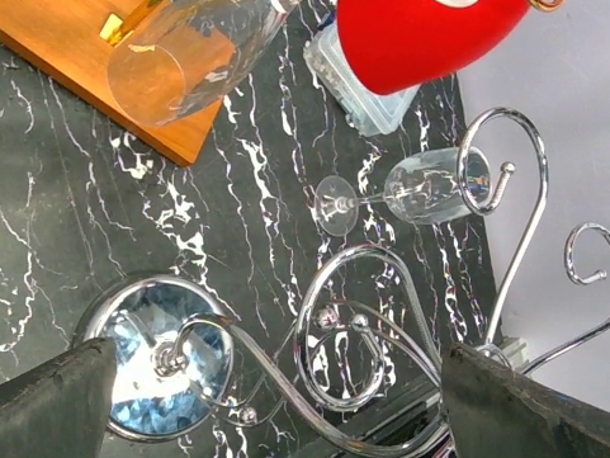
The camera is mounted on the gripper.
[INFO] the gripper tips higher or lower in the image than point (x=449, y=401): higher
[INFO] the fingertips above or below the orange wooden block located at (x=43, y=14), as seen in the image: below
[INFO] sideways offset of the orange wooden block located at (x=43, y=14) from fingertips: 18.2 cm left
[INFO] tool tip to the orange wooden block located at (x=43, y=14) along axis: 34.1 cm
